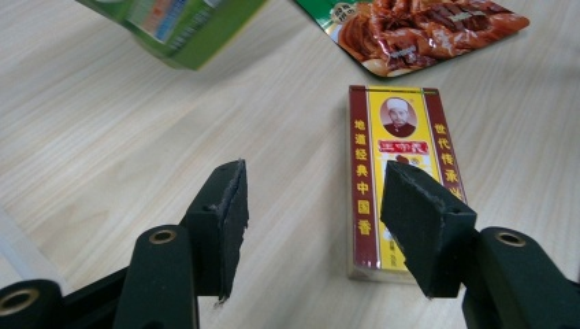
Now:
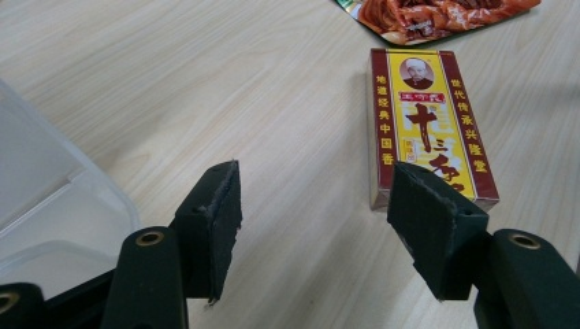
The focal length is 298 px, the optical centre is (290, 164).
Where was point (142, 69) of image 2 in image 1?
[103, 105]
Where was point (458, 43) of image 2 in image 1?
[444, 72]
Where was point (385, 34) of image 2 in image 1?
[366, 62]
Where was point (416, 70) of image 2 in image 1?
[398, 113]
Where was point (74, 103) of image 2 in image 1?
[26, 148]
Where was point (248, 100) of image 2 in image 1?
[217, 143]
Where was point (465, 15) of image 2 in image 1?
[451, 39]
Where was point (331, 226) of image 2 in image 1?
[305, 299]
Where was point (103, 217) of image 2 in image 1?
hidden
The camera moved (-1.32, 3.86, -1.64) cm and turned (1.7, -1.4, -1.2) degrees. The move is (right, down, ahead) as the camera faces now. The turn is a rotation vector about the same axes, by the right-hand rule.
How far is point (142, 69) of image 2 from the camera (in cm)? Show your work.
In image 1: (103, 105)
Lens distortion: small
Corrected for the turn = (103, 105) rotated by (-1.7, 1.4, 1.2) degrees = (115, 111)
Shift in y = 111 - 69 = 42 px
Pixels from centre = 111 - 164 = -53 px
Depth = (focal length × move down - pixels from centre × move ahead) / shift = (298 × 3.86 - (-53) × (-1.64)) / 42 = (1150.28 - 86.92) / 42 = 1063.36 / 42 = 25.3 cm
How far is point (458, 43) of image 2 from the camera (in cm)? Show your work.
In image 1: (444, 72)
Lens distortion: small
Corrected for the turn = (444, 72) rotated by (-1.7, 1.4, 1.2) degrees = (454, 84)
Shift in y = 84 - 43 = 41 px
Pixels from centre = 84 - 164 = -80 px
Depth = (focal length × move down - pixels from centre × move ahead) / shift = (298 × 3.86 - (-80) × (-1.64)) / 41 = (1150.28 - 131.2) / 41 = 1019.08 / 41 = 24.9 cm
